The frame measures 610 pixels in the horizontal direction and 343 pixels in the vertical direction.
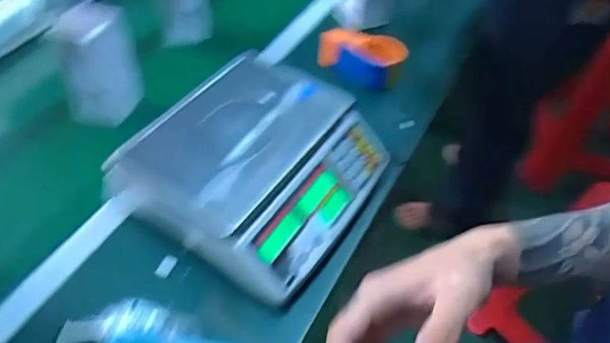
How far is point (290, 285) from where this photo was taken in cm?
59.2

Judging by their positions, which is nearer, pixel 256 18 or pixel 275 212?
pixel 275 212

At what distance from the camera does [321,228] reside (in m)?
0.630

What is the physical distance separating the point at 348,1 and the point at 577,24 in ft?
1.411

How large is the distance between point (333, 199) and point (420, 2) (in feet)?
1.999

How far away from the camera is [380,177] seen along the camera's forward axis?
71.0cm

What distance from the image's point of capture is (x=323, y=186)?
641 millimetres

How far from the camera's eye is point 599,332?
356mm

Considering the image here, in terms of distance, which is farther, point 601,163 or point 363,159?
point 601,163

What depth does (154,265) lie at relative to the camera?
2.228 ft

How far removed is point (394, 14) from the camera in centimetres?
100.7

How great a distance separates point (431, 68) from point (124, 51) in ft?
1.761

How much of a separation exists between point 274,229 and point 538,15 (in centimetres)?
61.4

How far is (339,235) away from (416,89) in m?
0.378

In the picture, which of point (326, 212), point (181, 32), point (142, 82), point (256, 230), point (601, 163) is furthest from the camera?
point (601, 163)

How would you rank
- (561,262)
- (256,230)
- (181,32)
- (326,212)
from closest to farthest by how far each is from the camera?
(561,262) < (256,230) < (326,212) < (181,32)

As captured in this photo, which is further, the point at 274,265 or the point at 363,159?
the point at 363,159

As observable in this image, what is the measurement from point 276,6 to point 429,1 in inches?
13.14

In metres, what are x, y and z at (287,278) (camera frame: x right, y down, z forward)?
(-0.021, 0.130, 0.596)

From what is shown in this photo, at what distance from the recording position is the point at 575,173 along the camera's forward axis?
1531 mm

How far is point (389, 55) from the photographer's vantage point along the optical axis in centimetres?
86.1

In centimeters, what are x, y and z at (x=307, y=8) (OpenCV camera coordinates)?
(0.6, -33.1, 100.8)

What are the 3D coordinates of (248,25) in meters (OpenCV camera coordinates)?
(-0.121, -0.313, 1.063)
